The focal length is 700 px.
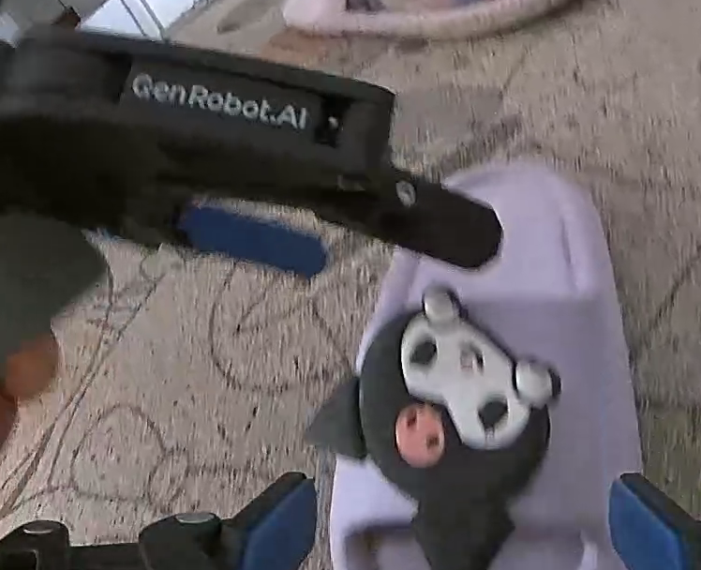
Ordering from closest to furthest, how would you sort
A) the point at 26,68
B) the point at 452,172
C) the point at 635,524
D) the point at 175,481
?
1. the point at 635,524
2. the point at 26,68
3. the point at 175,481
4. the point at 452,172

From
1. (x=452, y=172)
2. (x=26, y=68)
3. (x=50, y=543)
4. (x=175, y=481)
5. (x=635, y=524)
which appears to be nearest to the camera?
(x=50, y=543)

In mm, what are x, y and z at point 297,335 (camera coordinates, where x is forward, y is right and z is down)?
(340, -26, 24)

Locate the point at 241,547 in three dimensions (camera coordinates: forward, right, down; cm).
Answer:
(9.6, -1.7, 3.7)

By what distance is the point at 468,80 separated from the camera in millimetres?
416

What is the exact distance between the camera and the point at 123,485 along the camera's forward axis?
330 millimetres

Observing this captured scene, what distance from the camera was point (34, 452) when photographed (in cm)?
38.2

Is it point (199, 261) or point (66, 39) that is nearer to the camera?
point (66, 39)

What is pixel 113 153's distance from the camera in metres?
0.142

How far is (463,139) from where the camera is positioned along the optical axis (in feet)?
1.243

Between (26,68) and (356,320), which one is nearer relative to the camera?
(26,68)

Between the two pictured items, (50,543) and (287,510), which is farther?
(287,510)

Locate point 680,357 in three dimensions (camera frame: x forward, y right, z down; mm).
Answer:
(241, 123, 27)

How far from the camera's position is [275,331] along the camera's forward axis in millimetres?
349

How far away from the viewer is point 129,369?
38.6cm

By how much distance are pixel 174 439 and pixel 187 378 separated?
0.117 ft

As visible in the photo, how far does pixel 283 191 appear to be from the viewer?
0.488 ft

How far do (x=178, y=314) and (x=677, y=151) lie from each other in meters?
0.281

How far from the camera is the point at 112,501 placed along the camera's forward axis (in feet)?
1.074

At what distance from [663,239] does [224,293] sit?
0.232m

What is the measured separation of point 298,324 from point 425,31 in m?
0.236

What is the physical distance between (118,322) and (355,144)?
0.330m
